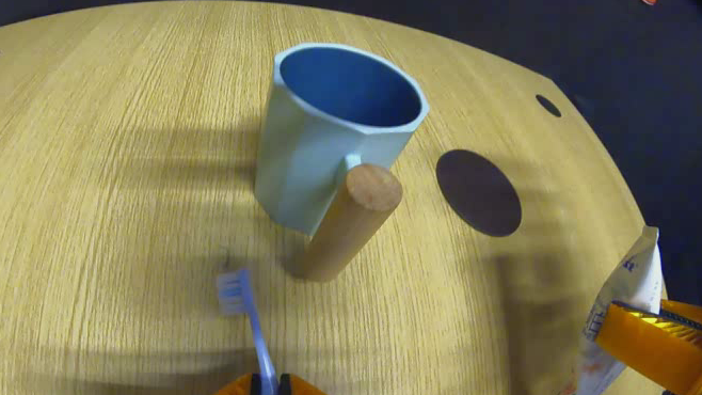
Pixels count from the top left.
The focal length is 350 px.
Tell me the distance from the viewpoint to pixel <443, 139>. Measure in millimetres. 345 mm.
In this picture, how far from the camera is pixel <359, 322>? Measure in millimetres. 199 mm.
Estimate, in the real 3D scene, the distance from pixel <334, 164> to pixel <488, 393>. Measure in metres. 0.205 m.
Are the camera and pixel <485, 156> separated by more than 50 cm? No.
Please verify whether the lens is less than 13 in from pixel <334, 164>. Yes.
